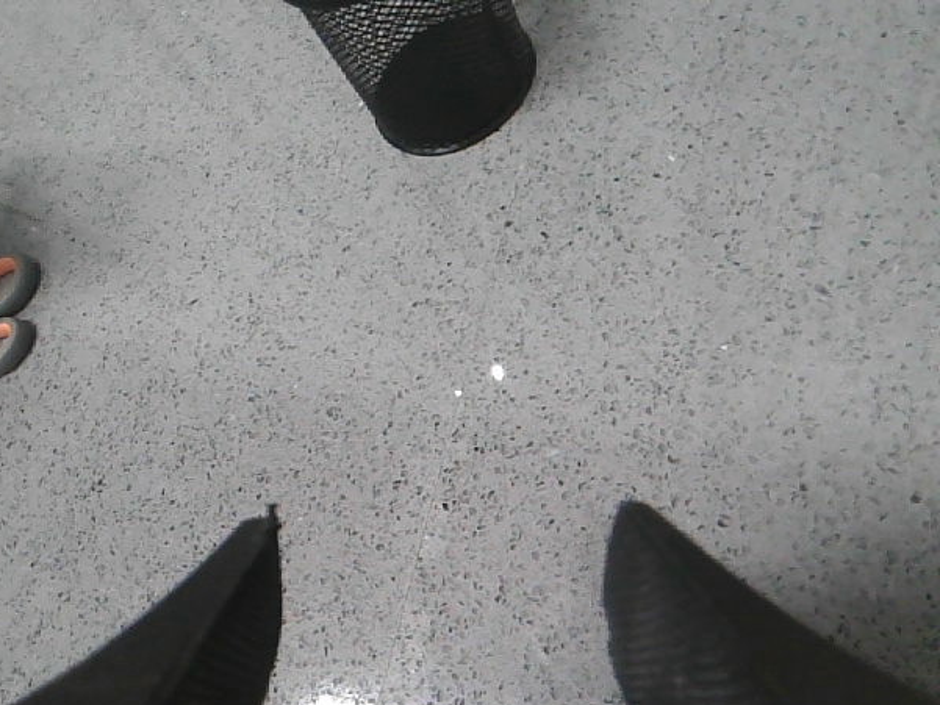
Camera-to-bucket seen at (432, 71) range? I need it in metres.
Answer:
0.322 meters
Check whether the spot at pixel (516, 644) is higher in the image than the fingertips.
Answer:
no
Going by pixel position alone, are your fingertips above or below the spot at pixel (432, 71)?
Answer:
below
